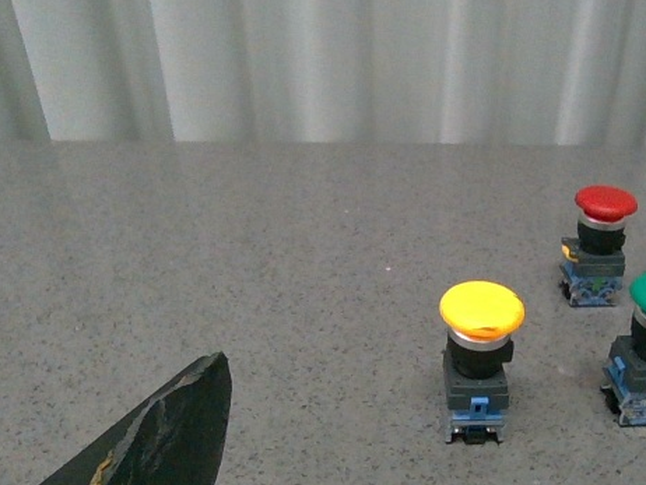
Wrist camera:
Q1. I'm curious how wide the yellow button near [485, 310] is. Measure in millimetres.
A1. 37 millimetres

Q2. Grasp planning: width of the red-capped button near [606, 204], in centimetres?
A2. 3.8 centimetres

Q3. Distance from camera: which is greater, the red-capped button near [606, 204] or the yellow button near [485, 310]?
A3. the red-capped button

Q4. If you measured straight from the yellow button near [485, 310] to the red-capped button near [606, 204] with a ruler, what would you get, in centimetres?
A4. 14.6 centimetres

